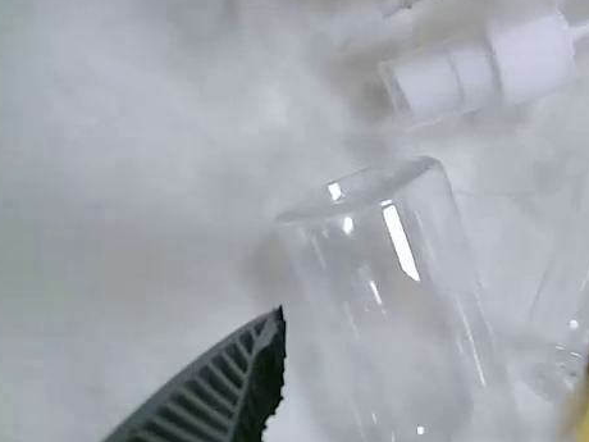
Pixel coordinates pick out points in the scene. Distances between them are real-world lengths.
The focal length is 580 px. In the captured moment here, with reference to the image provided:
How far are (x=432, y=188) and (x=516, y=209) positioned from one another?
24 mm

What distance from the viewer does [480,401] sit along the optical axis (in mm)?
167

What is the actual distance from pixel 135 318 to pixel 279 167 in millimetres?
64

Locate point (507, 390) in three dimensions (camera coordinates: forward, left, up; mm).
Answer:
(166, -63, -50)

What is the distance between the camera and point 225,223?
0.165 m

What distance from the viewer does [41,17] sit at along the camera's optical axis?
15.9cm

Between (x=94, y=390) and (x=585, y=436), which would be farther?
(x=94, y=390)

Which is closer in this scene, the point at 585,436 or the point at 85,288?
the point at 585,436

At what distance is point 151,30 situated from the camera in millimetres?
156

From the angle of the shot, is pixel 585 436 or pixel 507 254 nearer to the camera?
pixel 585 436

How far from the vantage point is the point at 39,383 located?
0.604ft

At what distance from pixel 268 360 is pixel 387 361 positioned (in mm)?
62

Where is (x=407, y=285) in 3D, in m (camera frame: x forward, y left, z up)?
(0.162, -0.032, -0.018)

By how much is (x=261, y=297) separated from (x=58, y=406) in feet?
0.247

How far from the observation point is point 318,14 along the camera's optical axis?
0.150 metres

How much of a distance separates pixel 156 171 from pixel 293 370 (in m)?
0.071

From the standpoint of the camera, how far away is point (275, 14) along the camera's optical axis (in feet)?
0.496

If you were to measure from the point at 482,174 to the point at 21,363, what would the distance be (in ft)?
0.488

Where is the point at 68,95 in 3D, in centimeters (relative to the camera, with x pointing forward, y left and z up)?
(16.3, 6.1, 3.4)

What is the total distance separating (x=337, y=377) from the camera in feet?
0.563

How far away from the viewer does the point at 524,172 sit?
0.497 feet
